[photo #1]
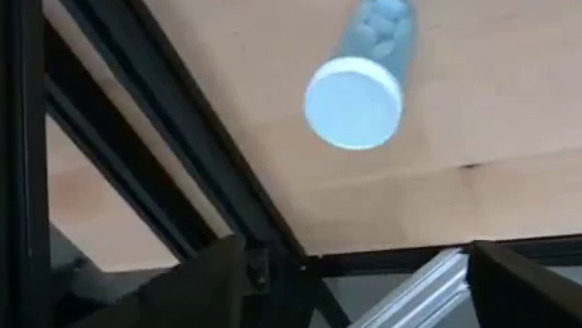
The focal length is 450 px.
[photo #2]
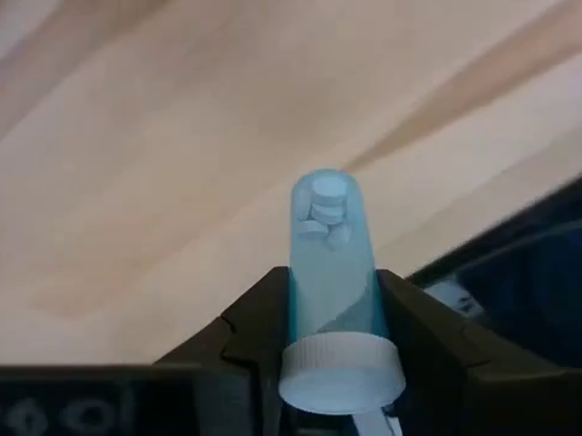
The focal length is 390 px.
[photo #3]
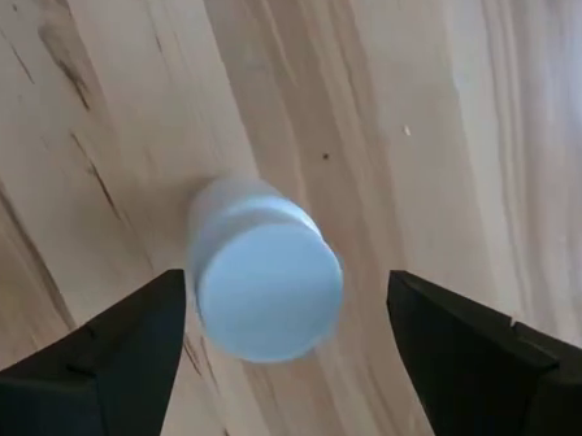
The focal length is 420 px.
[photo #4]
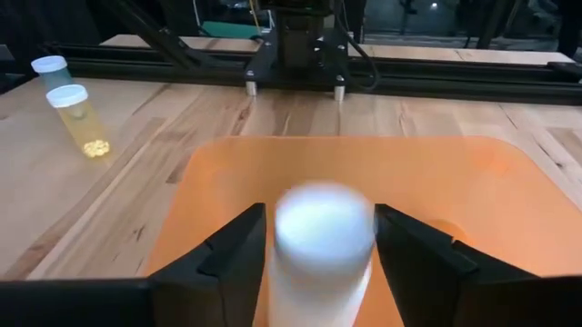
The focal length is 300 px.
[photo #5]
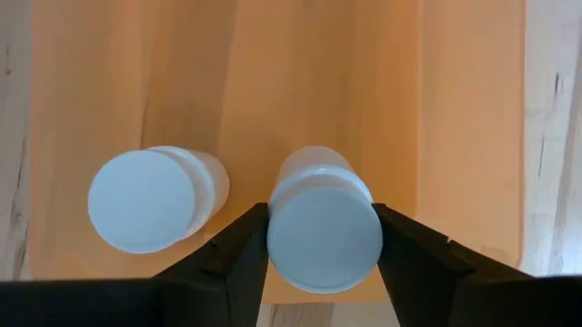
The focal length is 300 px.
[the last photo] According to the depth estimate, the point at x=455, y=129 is 184 mm from the camera.
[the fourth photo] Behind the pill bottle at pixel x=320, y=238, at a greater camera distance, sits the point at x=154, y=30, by 249 mm.
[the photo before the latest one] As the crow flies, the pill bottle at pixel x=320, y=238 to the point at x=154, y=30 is 356 mm.
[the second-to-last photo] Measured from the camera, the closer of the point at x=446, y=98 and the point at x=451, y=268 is the point at x=451, y=268.
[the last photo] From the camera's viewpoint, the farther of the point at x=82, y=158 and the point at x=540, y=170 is the point at x=540, y=170.
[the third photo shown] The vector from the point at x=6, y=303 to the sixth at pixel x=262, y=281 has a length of 114 mm.
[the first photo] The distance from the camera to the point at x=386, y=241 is 251 mm.
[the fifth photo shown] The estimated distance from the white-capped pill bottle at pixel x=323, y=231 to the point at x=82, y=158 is 152 mm.
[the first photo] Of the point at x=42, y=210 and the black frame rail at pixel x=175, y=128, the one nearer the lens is the point at x=42, y=210.
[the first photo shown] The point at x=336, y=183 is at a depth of 232 mm.
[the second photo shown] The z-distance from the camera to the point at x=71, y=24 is 97 mm.
